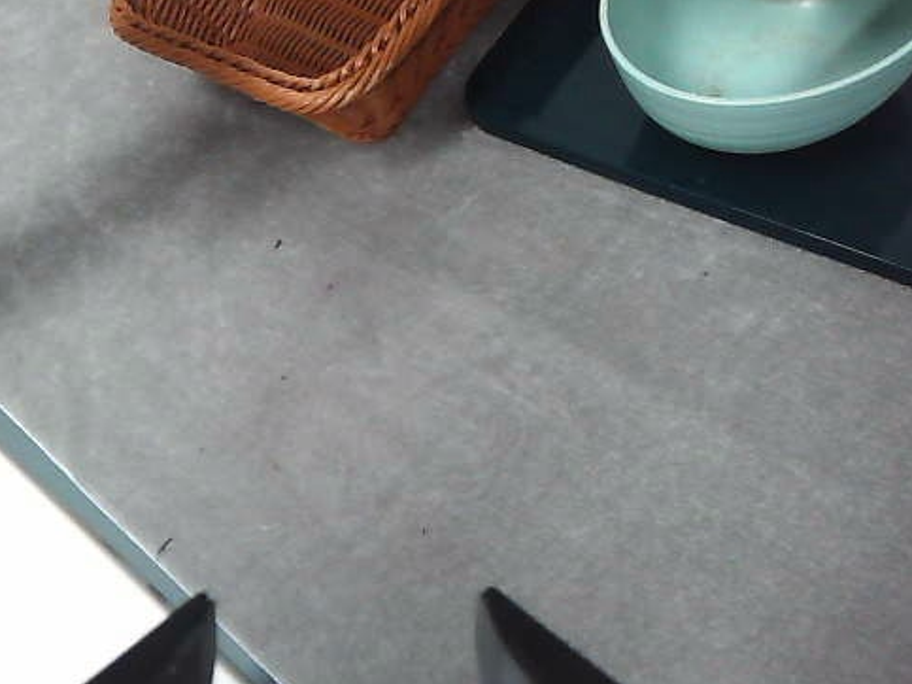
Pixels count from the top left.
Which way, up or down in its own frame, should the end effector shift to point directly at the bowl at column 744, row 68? Up
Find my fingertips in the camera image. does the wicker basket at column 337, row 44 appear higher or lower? Higher
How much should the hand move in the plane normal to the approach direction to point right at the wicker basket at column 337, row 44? Left by 0.3 centimeters and up by 9.2 centimeters
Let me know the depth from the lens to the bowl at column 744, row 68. About 35.8 centimeters
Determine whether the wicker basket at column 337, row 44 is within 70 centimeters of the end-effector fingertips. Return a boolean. True
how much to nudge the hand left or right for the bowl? Right by 16.8 centimeters
